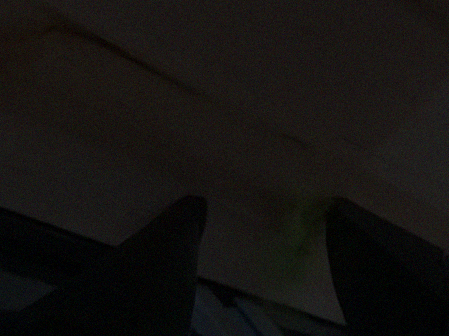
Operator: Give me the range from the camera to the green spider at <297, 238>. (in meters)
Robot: 0.114 meters
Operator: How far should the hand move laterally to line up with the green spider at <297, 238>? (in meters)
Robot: right: 0.008 meters
